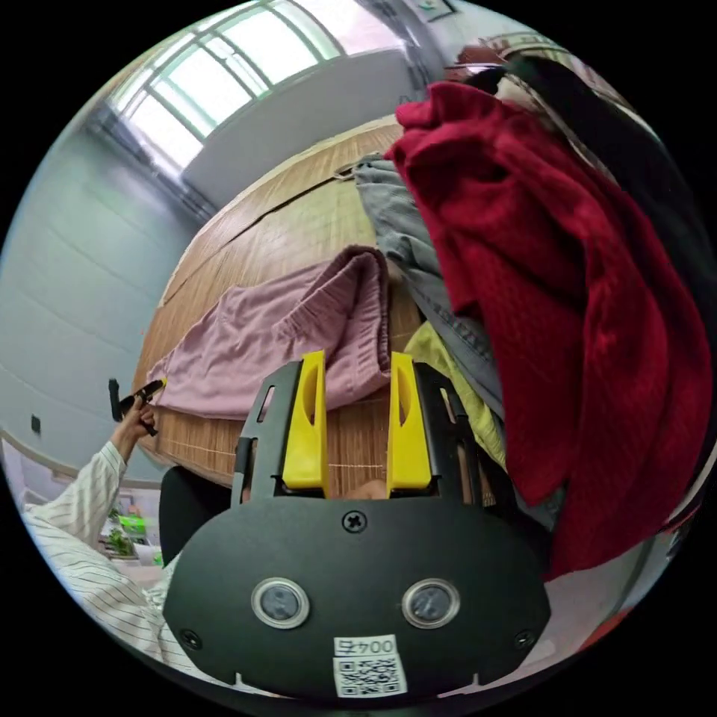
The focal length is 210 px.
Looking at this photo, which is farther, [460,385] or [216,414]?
[216,414]

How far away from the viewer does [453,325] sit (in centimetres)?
22.9

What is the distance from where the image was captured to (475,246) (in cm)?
16.1

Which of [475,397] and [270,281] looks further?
[270,281]

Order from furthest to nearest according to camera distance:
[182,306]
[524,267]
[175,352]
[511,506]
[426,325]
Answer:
[182,306], [175,352], [426,325], [511,506], [524,267]

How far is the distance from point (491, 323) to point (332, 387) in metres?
0.218

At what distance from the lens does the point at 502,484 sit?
18.0 centimetres

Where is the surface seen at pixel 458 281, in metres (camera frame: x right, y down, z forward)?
(0.101, -0.085, 0.191)

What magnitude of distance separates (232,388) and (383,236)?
16.60 inches

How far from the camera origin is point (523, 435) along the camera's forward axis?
0.149m

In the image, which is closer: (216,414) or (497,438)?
(497,438)

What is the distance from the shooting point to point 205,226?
1.460 metres

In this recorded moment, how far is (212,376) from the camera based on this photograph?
45.2cm

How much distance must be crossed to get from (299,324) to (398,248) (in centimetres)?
20.2

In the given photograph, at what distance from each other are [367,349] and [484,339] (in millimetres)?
159

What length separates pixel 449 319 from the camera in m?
0.232

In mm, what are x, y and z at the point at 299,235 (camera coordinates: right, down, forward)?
(-184, -387, 545)

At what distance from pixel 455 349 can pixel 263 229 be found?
857 millimetres

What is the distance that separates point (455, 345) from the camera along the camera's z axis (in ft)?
0.763

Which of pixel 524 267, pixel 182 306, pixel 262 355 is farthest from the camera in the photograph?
pixel 182 306

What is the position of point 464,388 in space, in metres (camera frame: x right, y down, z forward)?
(0.122, 0.028, 0.226)

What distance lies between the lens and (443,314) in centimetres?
23.8

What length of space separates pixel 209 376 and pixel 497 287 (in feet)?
1.984
